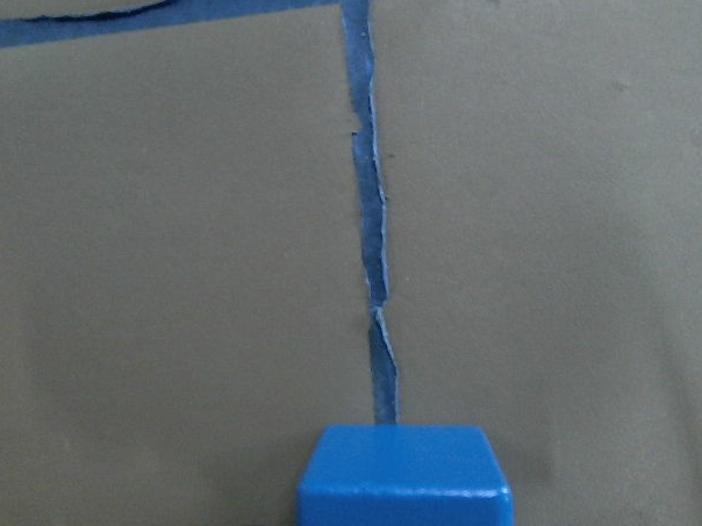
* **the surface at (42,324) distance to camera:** 19 centimetres
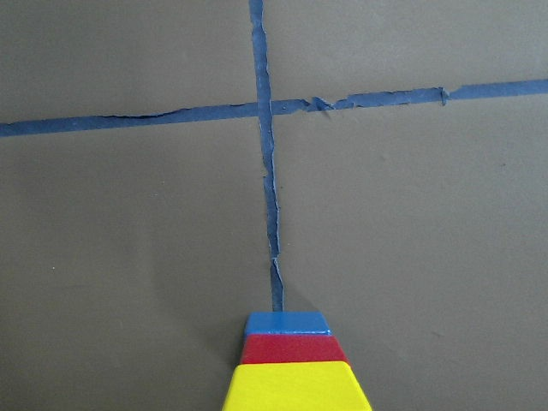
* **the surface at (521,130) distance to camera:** 28 centimetres
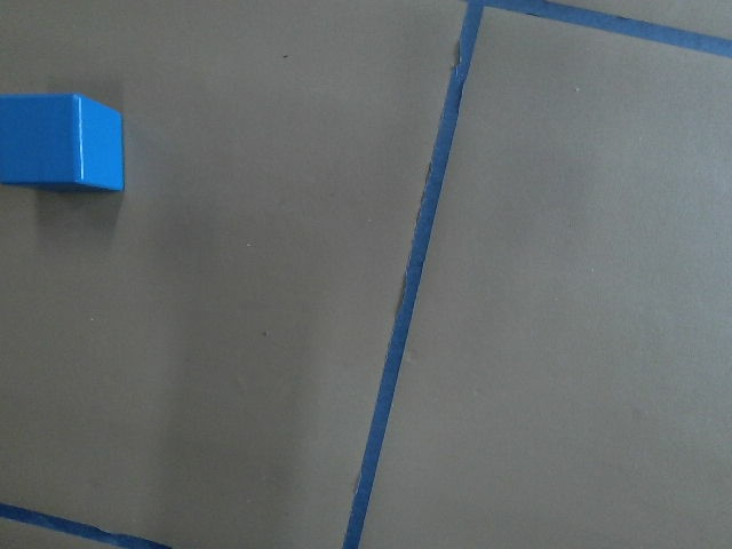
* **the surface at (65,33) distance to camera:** 34 centimetres
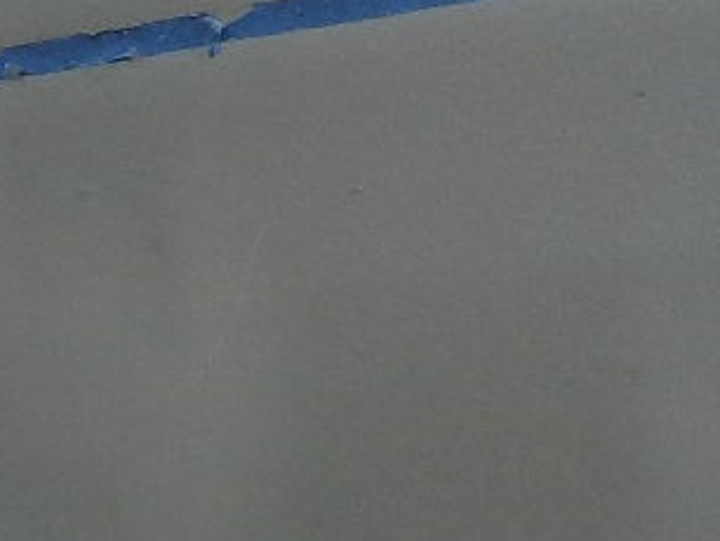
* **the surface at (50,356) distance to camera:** 34 centimetres
